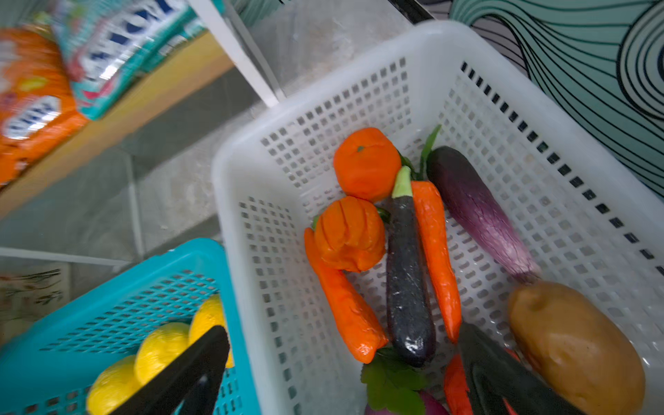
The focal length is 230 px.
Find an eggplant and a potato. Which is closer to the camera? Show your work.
Eggplant: at (411, 329), depth ≈ 19.4 cm
Potato: at (572, 344), depth ≈ 15.9 cm
Comparison: 15.9 < 19.4
Answer: potato
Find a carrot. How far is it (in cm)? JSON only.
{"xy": [358, 326], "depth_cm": 20.6}
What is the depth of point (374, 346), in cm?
20.2
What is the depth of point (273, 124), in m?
0.225
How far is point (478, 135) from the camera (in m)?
0.223
